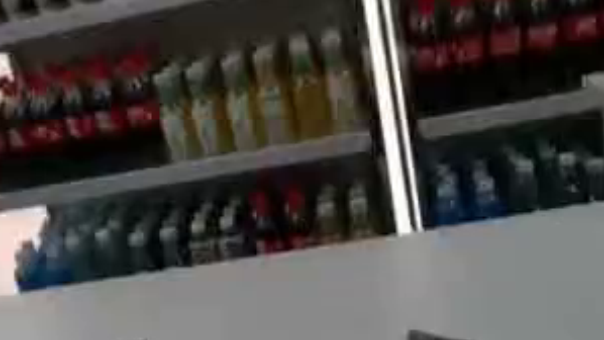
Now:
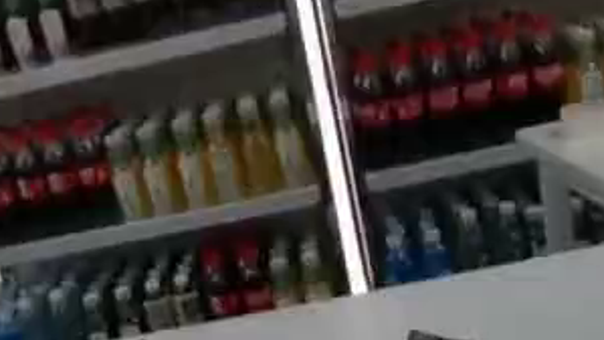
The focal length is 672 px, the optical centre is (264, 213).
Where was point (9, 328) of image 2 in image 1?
[56, 264]
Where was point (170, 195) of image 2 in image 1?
[218, 137]
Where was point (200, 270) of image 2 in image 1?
[246, 213]
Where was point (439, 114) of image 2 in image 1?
[500, 58]
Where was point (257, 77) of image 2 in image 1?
[311, 17]
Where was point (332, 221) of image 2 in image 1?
[382, 167]
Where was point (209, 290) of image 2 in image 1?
[254, 234]
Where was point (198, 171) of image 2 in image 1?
[247, 113]
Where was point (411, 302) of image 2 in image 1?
[472, 241]
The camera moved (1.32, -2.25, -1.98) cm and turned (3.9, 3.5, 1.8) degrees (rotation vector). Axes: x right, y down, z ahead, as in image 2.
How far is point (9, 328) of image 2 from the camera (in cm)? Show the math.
Same point in image 1: (56, 264)
Lens distortion: small
Without the rotation = (56, 264) rotated by (-3.9, -3.5, -1.8) degrees = (11, 319)
Parallax in y = 319 - 328 = -9 px, too small to triangulate
Estimated depth ≈ 151.8 cm
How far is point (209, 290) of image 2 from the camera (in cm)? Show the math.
Same point in image 1: (254, 234)
Lens distortion: small
Without the rotation = (254, 234) rotated by (-3.9, -3.5, -1.8) degrees = (214, 281)
Parallax in y = 281 - 290 = -9 px, too small to triangulate
Estimated depth ≈ 145.5 cm
